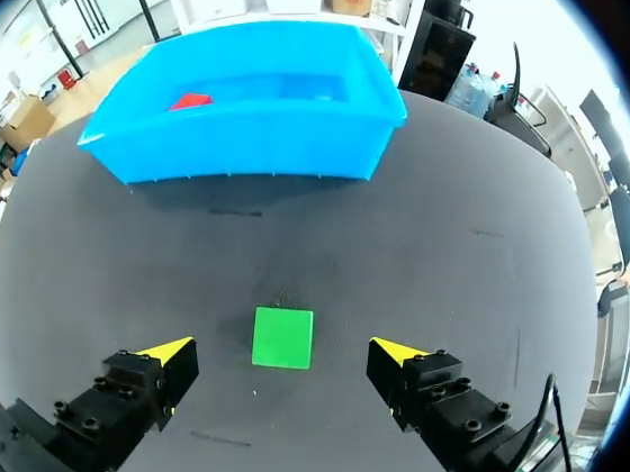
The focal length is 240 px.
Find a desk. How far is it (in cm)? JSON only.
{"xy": [451, 268], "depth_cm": 14.6}
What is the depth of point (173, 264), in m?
0.15
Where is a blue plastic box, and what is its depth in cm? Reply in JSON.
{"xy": [243, 155], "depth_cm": 14.6}
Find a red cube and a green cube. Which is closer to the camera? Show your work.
Red cube: pixel (190, 102), depth ≈ 15.5 cm
Green cube: pixel (284, 336), depth ≈ 11.2 cm
Depths: 11.2 < 15.5
Answer: green cube
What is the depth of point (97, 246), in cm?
15.5
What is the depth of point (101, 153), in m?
0.12
